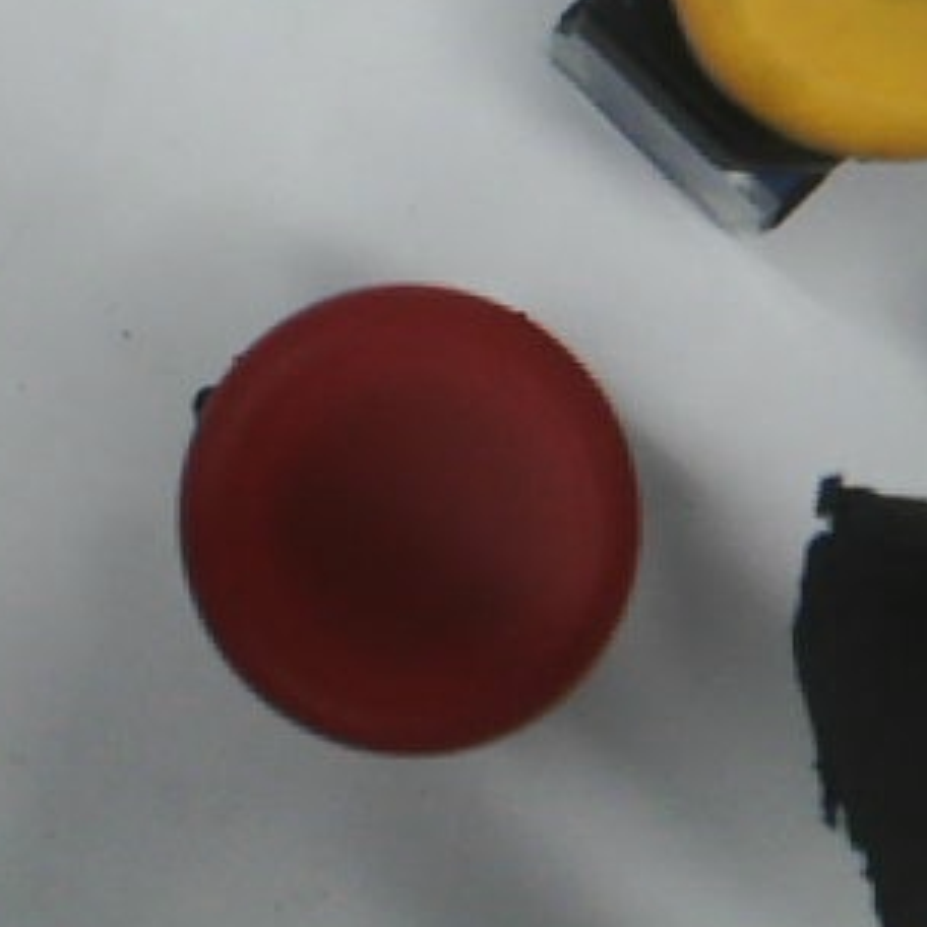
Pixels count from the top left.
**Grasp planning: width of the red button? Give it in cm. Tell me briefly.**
It measures about 3.8 centimetres.

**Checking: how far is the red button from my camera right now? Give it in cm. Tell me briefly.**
About 12.4 centimetres.

